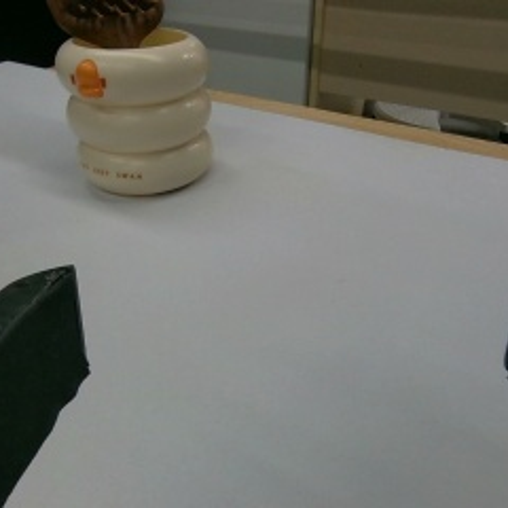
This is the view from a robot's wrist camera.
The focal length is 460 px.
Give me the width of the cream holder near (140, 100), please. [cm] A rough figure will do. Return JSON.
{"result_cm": 10}
